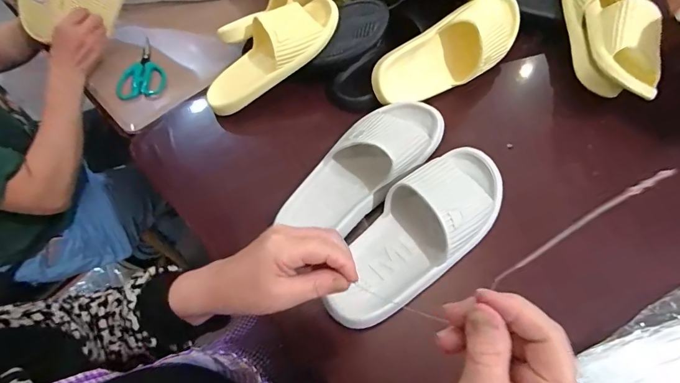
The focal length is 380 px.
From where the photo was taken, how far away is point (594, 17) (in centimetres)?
58.3

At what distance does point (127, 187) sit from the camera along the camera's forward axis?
930mm

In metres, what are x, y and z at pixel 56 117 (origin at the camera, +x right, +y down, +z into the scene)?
(-0.486, -0.127, 0.659)

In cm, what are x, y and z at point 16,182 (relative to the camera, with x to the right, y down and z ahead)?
(-48.8, -1.4, 57.9)

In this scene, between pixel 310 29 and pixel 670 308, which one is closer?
pixel 670 308

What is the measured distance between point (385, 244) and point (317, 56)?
31.9 centimetres

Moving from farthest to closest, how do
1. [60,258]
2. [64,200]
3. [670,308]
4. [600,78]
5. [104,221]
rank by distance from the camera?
[104,221] → [60,258] → [64,200] → [600,78] → [670,308]

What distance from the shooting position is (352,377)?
57.2 centimetres

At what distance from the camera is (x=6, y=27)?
0.739m

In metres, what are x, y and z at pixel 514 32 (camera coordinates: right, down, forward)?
(0.282, -0.257, 0.620)

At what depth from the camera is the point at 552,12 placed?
0.661 meters

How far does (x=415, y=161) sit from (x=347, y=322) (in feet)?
0.768

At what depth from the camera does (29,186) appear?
0.594 metres

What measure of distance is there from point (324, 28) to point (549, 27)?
15.22 inches

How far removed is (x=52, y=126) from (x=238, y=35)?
1.156ft

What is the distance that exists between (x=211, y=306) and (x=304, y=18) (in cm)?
46.6

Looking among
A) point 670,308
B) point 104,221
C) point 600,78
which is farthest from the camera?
point 104,221

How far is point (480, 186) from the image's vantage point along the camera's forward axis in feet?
1.609

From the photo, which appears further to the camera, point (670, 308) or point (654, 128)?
point (654, 128)

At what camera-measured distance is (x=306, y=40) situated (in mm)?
587

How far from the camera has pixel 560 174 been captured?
22.15 inches

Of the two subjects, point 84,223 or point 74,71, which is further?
point 84,223

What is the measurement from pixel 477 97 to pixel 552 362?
0.501 m
